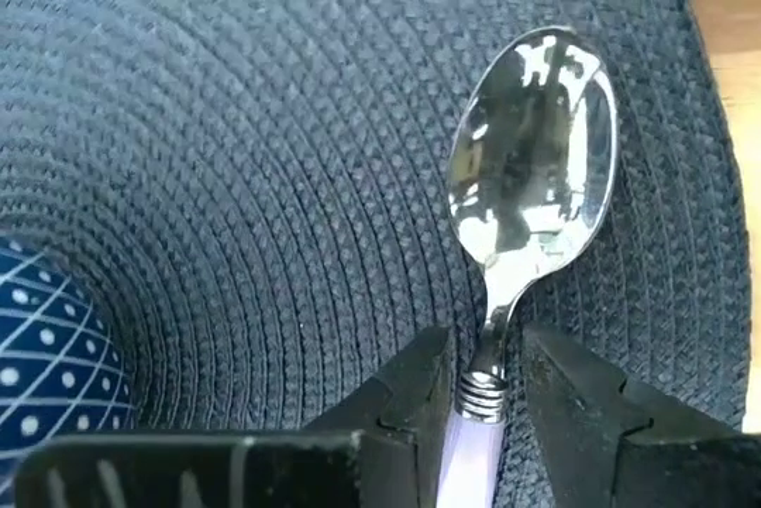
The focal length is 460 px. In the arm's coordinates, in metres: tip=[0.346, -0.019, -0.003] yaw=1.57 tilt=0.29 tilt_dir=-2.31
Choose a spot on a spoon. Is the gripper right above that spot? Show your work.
Spoon: pixel (529, 155)
Spot straight below the gripper: (491, 335)
Offset right in the image: about 0.008 m
Offset up in the image: about 0.041 m
Image right, in the arm's axes = (cos(yaw), sin(yaw)) = (cos(1.57), sin(1.57)) = (0.001, 1.000)
Image up, in the arm's axes = (-sin(yaw), cos(yaw)) = (-1.000, 0.001)
Move = offset right * image right + offset up * image up = 0.008 * (0.001, 1.000) + 0.041 * (-1.000, 0.001) = (-0.041, 0.008) m
New position = tip + move = (0.346, -0.019) + (-0.041, 0.008) = (0.305, -0.011) m
Distance to move = sqrt((-0.041)^2 + 0.008^2) = 0.042 m
Lined up (within 0.02 m)? 0.042 >= 0.02, so no
